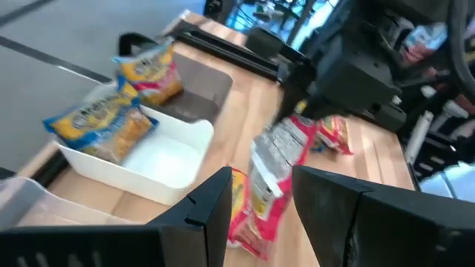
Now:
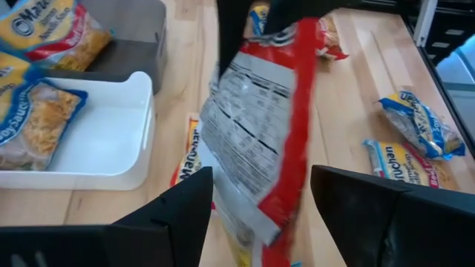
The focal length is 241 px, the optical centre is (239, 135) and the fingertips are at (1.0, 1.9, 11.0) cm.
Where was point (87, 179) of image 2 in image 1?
[150, 185]
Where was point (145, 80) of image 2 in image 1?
[208, 127]
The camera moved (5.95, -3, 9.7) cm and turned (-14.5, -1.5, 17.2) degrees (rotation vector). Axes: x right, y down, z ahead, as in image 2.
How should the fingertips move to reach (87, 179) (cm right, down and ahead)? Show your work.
Same point in image 1: (150, 185)
Lens distortion: small
Corrected for the turn = (150, 185) rotated by (14.5, 1.5, -17.2) degrees = (169, 146)
Parallax in x = 169 - 87 = 82 px
Pixels from centre = 169 - 239 = -70 px
Depth = (focal length · move right - pixels from centre · move ahead) / parallax = (241 · 5.95 - (-70) · 9.7) / 82 = (1433.95 - (-679)) / 82 = 2112.95 / 82 = 25.8 cm
Right of the camera ≈ -16.5 cm
Down from the camera ≈ 4.7 cm
From the fingertips = (right, down, depth) - fingertips = (-16.5, 4.7, 25.8) - (1.0, 1.9, 11.0) = (-17.5, 2.8, 14.8) cm
Between the fingers? no
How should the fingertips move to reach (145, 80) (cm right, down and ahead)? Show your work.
Same point in image 1: (208, 127)
Lens distortion: small
Corrected for the turn = (208, 127) rotated by (14.5, 1.5, -17.2) degrees = (203, 74)
Parallax in x = 203 - 145 = 58 px
Pixels from centre = 203 - 239 = -36 px
Depth = (focal length · move right - pixels from centre · move ahead) / parallax = (241 · 5.95 - (-36) · 9.7) / 58 = (1433.95 - (-349.2)) / 58 = 1783.15 / 58 = 30.7 cm
Right of the camera ≈ -12.1 cm
Down from the camera ≈ -7.1 cm
From the fingertips = (right, down, depth) - fingertips = (-12.1, -7.1, 30.7) - (1.0, 1.9, 11.0) = (-13.1, -9.0, 19.7) cm
Between the fingers? no
